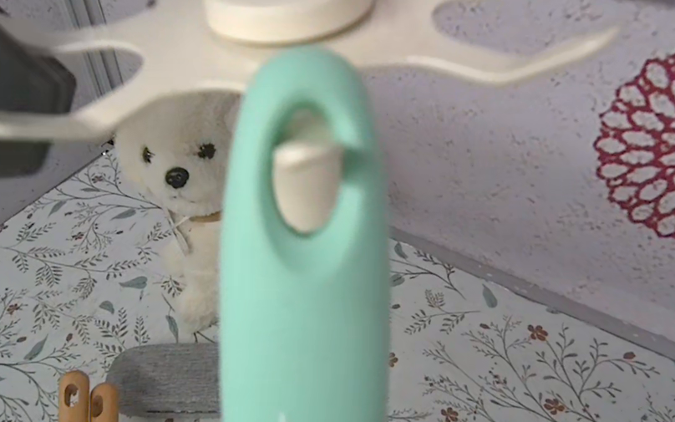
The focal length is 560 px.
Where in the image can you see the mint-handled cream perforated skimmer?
[306, 398]

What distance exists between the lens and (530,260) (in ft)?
2.028

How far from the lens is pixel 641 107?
0.485 metres

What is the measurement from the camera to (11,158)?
86mm

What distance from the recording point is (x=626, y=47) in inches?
18.48

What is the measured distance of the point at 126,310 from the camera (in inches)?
22.87

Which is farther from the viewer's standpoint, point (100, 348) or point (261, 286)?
point (100, 348)

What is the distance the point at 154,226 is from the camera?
0.680 metres

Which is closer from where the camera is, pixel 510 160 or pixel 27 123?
pixel 27 123

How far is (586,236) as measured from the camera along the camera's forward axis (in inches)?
22.50

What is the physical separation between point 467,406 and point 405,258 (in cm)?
18.2

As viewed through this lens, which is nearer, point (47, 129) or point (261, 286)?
point (261, 286)

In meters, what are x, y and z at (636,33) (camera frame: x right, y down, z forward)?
(0.225, -0.122, 0.460)

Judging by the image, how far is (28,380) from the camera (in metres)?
0.516

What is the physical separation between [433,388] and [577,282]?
0.202 metres

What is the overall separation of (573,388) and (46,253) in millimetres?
587

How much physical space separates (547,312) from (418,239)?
16.7 centimetres

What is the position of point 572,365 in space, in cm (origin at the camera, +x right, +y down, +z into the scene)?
(21.6, 13.6, 52.1)
